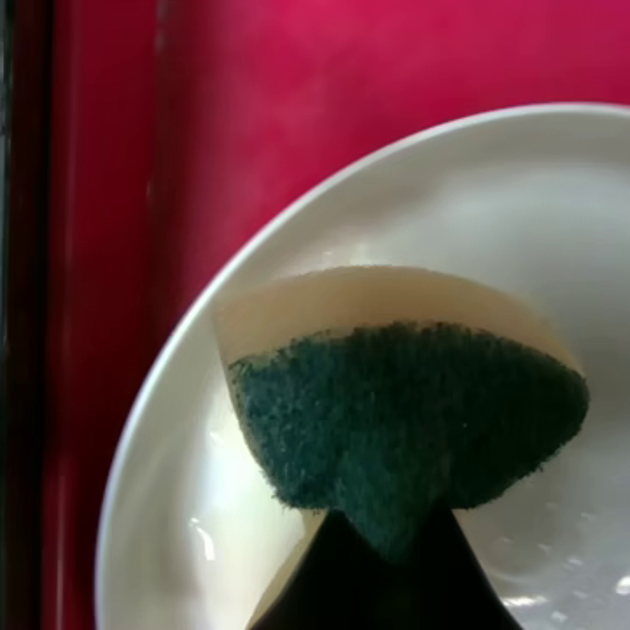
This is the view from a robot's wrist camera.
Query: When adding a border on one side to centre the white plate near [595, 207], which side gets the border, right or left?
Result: right
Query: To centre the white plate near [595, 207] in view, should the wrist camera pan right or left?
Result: right
